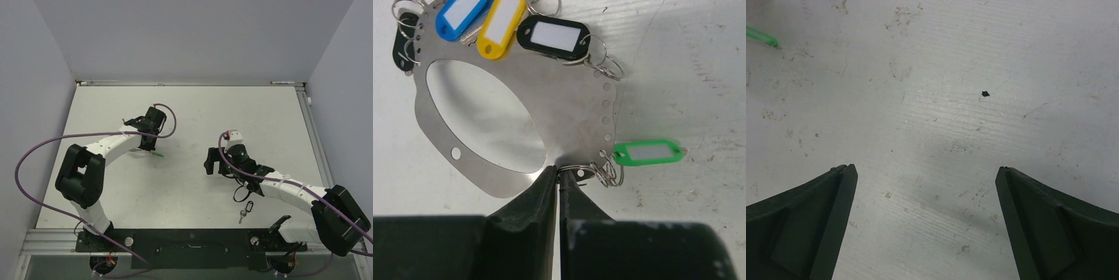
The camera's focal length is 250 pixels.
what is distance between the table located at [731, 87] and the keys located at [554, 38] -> My estimate is 113 millimeters.
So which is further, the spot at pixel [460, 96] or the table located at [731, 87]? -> The spot at pixel [460, 96] is further away.
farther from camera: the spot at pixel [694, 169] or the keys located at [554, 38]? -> The spot at pixel [694, 169].
